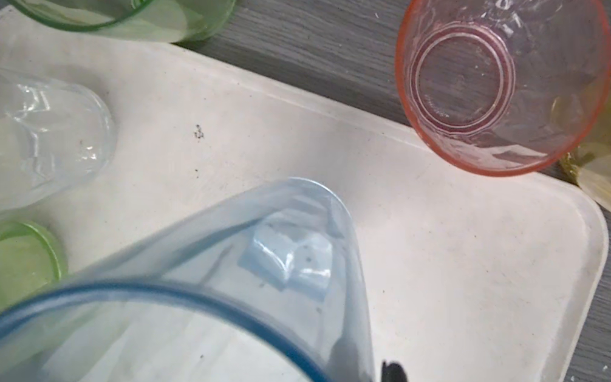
The range from the camera to point (605, 240) is 0.211 metres.
Between point (543, 225) and point (605, 240), the distance is 0.035 metres.
Point (543, 225) sits 0.225 metres from the camera.
The picture puts point (201, 206) at a depth of 0.262 metres.
From the viewpoint of this photo, point (281, 181) is 0.247 metres away.
In this image, the depth of point (531, 271) is roughly 0.232 metres.
Point (389, 48) and point (201, 206) are 0.141 metres apart.
The camera is separated from point (412, 342) by 0.253 metres.
